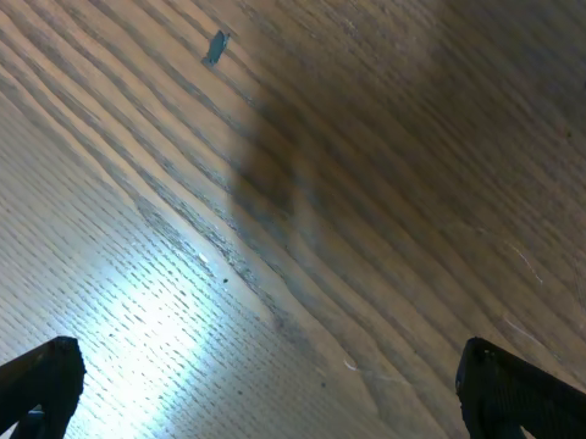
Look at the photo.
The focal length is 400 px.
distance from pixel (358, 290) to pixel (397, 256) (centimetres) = 2.3
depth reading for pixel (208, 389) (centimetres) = 18.2
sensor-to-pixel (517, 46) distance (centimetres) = 16.6
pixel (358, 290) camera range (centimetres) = 17.8
